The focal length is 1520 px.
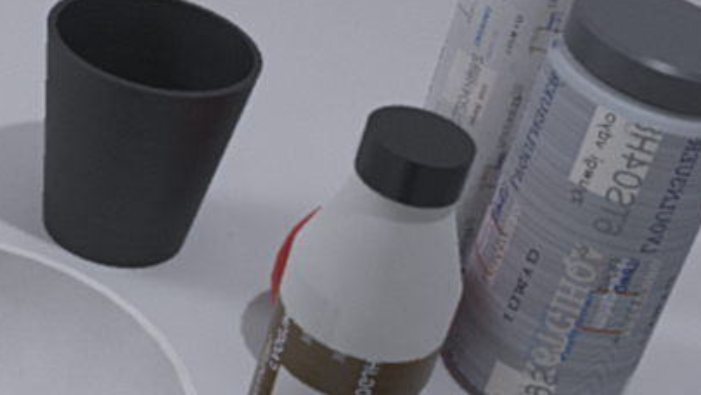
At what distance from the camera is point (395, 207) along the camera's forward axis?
394 mm

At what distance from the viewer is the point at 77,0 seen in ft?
1.785

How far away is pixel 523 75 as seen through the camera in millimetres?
559

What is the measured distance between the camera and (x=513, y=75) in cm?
55.9

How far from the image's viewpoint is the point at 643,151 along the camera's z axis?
47.7cm

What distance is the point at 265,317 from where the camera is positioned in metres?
0.551

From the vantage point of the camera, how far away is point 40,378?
0.461 metres

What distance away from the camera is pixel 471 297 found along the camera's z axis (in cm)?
53.7

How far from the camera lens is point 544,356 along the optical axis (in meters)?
0.521
